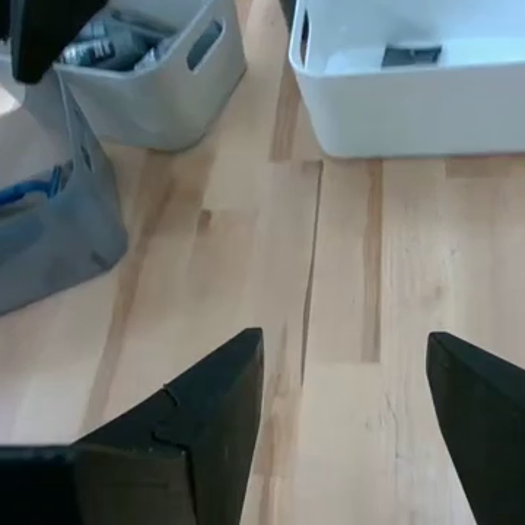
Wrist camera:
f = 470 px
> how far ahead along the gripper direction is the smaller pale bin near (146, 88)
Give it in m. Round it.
0.25 m
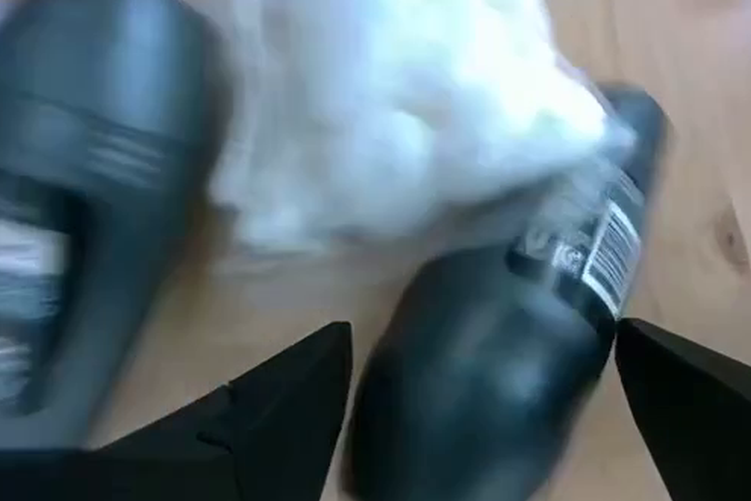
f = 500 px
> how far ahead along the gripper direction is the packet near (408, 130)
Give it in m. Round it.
0.01 m
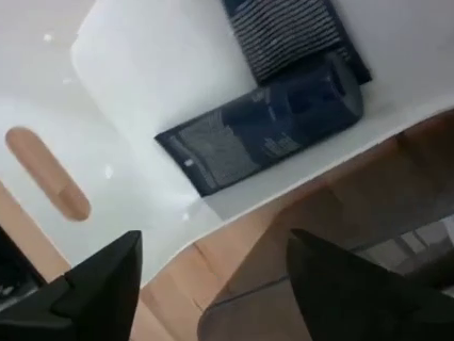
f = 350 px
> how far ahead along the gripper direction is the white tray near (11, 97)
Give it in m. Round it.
0.08 m
